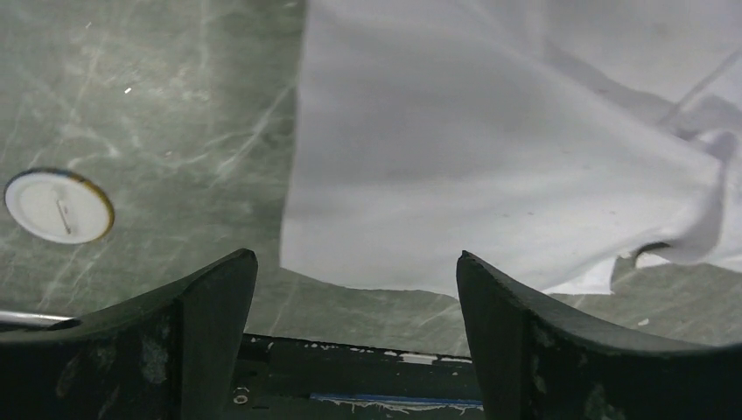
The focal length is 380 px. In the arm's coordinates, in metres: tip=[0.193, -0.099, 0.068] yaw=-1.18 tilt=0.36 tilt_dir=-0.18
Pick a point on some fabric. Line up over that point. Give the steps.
Fabric: at (519, 129)
Spot straight below the gripper: (337, 186)
Gap right in the image ≈ 0.091 m
Gap up in the image ≈ 0.029 m
Image right, in the arm's axes = (cos(yaw), sin(yaw)) = (cos(-1.18), sin(-1.18)) = (0.381, -0.925)
Image up, in the arm's axes = (-sin(yaw), cos(yaw)) = (0.925, 0.381)
Move = gap right × image right + gap up × image up = 0.091 × (0.381, -0.925) + 0.029 × (0.925, 0.381) = (0.061, -0.073) m
Target = tip + move = (0.193, -0.099) + (0.061, -0.073) = (0.254, -0.172) m
Distance to move = √(0.061² + (-0.073)²) = 0.095 m
Already lined up (within 0.02 m)? 0.095 ≥ 0.02, so no
